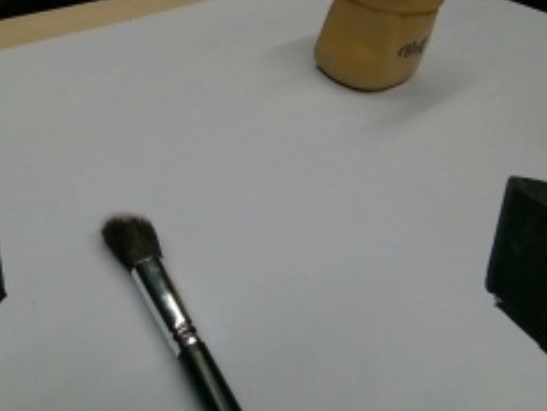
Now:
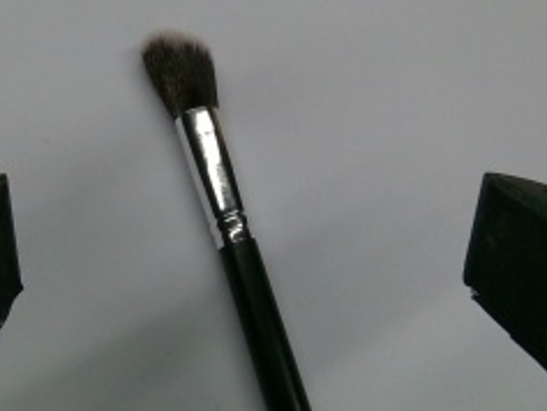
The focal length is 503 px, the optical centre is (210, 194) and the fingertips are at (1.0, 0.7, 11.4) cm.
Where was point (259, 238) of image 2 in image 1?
[210, 346]
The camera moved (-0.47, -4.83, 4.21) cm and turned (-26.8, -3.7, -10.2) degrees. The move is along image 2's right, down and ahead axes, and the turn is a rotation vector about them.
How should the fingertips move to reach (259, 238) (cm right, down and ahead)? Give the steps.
In image 1: (210, 346)
Lens distortion: small
Without the rotation = (210, 346) rotated by (26.8, 3.7, 10.2) degrees = (237, 107)
Disparity in y = 107 - 238 = -131 px
Pixels from centre = 107 - 194 = -87 px
Depth = (focal length * move down - pixels from centre * move ahead) / disparity = (503 * (-4.83) - (-87) * 4.21) / (-131) = (-2429.49 - (-366.27)) / (-131) = -2063.22 / (-131) = 15.7 cm
Right of the camera = (x - centre x) * depth / focal length = (259 - 210) * 15.7 / 503 = 1.5 cm
Down from the camera = (y - centre y) * depth / focal length = (238 - 194) * 15.7 / 503 = 1.4 cm
Offset = (right, down, depth) - fingertips = (1.5, 1.4, 15.7) - (1.0, 0.7, 11.4) = (0.5, 0.7, 4.3) cm
Between the fingers? no
